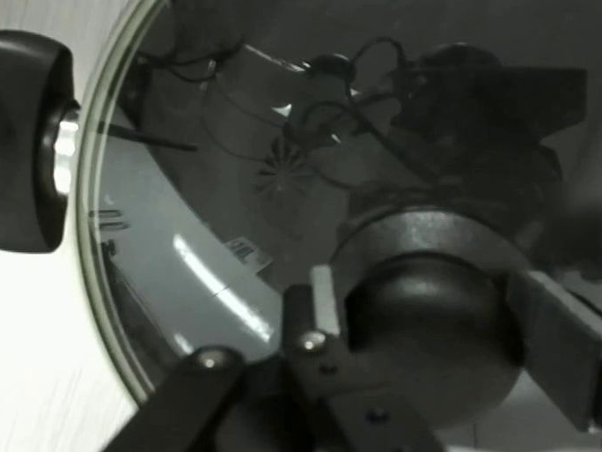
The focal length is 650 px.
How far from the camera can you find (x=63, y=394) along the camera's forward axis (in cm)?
41.4

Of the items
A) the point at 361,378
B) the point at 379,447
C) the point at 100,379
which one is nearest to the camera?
the point at 379,447

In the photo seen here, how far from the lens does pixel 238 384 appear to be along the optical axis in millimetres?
112

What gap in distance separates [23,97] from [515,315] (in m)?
0.175

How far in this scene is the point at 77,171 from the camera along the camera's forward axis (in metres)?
0.218

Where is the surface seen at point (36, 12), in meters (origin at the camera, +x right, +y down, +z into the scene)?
(-0.132, -0.107, 0.327)

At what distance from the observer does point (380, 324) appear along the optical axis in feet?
0.506

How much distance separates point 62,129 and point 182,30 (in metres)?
0.068

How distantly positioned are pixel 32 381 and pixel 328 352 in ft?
1.157

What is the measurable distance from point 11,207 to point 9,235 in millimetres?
12

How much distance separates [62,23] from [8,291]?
0.168 meters

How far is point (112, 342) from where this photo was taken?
0.746 feet

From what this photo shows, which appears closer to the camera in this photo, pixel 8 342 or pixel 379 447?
pixel 379 447

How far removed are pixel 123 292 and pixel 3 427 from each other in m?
0.278

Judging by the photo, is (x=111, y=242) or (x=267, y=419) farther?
(x=111, y=242)

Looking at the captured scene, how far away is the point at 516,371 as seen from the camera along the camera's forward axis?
152 mm

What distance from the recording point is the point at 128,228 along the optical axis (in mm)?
224

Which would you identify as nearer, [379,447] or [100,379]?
[379,447]

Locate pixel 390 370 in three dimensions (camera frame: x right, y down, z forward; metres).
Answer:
(0.022, 0.035, 0.156)

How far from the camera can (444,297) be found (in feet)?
0.492

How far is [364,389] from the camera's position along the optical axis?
0.342 ft

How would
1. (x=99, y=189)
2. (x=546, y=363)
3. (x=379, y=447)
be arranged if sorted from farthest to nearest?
(x=99, y=189)
(x=546, y=363)
(x=379, y=447)

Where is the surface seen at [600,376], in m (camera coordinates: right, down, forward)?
(0.057, 0.029, 0.122)
